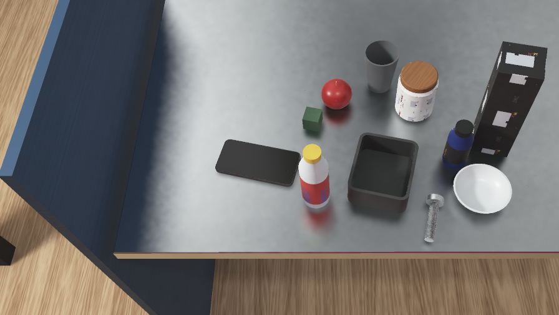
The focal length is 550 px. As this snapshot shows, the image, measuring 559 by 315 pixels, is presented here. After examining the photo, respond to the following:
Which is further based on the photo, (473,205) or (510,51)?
(473,205)

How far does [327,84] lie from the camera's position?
1.091 meters

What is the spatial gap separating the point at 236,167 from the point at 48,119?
14.19 inches

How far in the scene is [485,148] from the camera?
1.022 metres

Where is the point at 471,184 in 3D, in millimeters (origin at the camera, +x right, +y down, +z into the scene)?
(349, 48, 1001)

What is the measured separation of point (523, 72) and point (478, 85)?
0.276 meters

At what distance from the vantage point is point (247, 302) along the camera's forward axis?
1859 millimetres

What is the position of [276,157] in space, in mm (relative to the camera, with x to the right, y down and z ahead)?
(-5, -1, 1067)

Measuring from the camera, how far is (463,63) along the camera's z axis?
1150mm

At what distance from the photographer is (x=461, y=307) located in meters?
1.779

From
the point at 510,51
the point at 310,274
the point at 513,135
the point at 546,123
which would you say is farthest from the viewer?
the point at 310,274

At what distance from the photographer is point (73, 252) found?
2021 millimetres

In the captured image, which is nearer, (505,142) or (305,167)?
(305,167)

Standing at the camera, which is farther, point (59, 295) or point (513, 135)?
point (59, 295)

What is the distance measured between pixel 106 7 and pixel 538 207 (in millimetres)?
881

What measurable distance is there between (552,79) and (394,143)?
372 mm

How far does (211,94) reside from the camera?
117.4 centimetres

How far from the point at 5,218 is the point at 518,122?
1.910 m

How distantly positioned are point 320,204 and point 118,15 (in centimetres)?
56.1

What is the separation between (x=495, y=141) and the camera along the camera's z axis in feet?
3.268

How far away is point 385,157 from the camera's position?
41.29 inches

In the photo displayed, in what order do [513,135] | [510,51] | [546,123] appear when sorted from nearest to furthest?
[510,51] < [513,135] < [546,123]

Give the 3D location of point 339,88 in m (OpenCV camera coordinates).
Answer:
(0.117, -0.135, 1.078)
